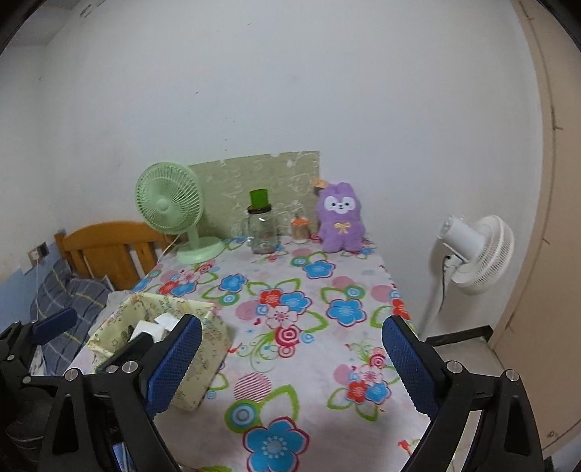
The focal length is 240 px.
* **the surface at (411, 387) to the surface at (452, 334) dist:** 134.1 centimetres
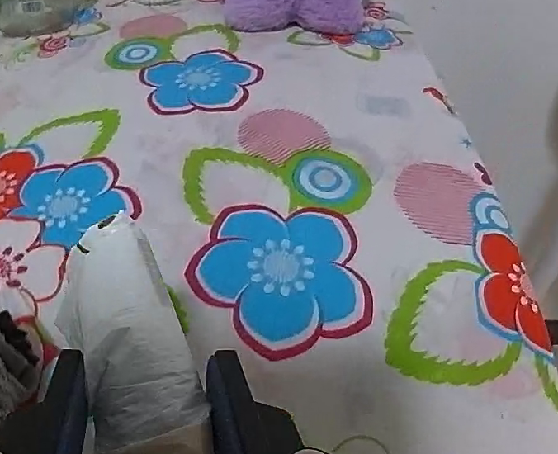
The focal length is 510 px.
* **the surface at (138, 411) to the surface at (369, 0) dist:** 47.2 centimetres
